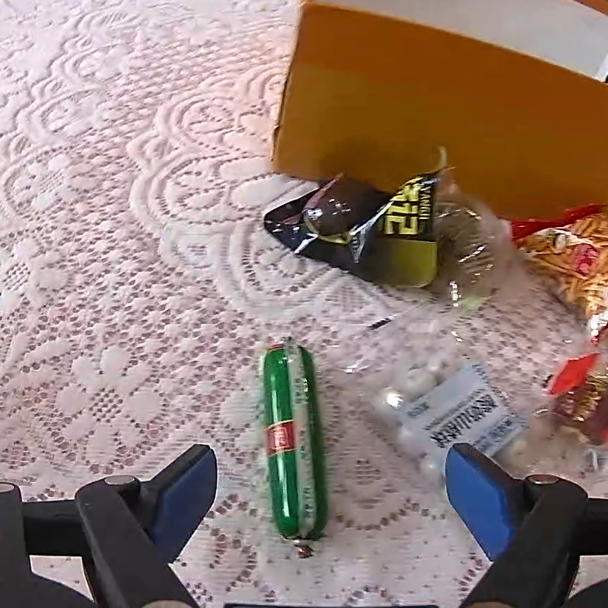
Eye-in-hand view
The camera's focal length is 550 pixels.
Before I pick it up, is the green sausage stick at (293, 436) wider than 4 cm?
No

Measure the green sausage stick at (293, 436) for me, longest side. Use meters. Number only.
0.090

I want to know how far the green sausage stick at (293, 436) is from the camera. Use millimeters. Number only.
212

